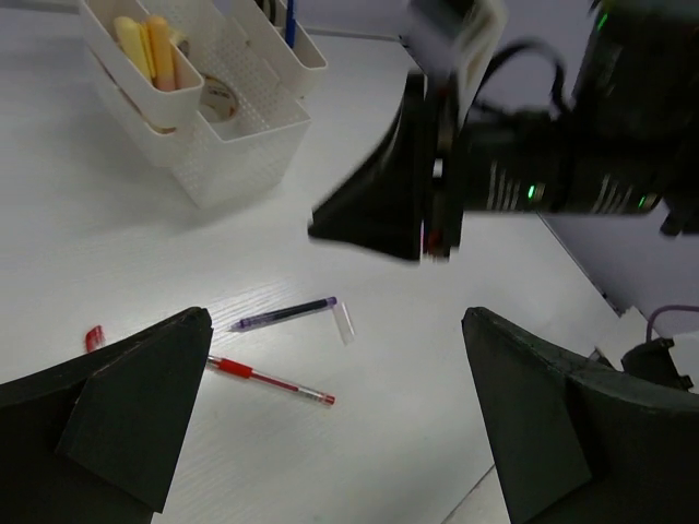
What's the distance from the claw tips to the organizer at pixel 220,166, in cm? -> 29.7
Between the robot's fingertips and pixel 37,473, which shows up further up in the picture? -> the robot's fingertips
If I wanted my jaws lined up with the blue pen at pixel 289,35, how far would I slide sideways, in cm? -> left: 6.0
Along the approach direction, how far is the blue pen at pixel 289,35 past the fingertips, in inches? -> 15.9
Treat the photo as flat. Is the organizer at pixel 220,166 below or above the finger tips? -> above
